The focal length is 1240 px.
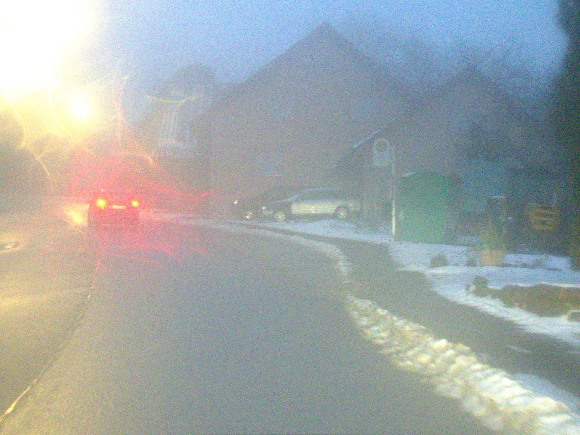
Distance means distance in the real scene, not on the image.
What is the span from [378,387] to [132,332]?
4.52 m

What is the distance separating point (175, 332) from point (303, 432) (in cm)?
591

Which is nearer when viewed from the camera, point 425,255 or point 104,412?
point 104,412

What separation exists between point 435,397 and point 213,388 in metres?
1.78

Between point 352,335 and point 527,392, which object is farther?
point 352,335

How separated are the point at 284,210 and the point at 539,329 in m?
39.8

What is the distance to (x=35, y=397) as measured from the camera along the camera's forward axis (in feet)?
31.1

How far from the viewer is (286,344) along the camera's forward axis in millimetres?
12952

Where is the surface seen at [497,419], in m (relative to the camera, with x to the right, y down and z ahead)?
(1.44, 1.39, 8.65)

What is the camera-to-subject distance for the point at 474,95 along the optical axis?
53381mm

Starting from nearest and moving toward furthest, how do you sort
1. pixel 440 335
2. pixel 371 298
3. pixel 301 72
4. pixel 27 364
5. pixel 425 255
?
pixel 27 364, pixel 440 335, pixel 371 298, pixel 425 255, pixel 301 72

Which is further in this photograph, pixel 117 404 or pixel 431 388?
pixel 431 388

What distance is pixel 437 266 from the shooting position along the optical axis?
23.6 meters

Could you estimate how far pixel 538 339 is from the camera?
13524 millimetres

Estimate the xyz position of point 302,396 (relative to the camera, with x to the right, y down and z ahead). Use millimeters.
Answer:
(100, 1386, 9684)

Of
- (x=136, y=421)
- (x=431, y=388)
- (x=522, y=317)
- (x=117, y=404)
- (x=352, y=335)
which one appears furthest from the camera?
(x=522, y=317)

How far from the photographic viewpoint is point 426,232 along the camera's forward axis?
34.8m

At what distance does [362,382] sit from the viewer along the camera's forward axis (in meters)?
10.3

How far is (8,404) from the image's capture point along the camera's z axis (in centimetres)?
916

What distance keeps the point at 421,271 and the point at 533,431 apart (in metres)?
15.8

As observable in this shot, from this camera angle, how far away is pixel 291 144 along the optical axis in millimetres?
59398

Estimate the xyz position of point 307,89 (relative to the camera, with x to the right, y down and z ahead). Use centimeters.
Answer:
(82, -609, 5947)

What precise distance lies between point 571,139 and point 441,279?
13.2 ft
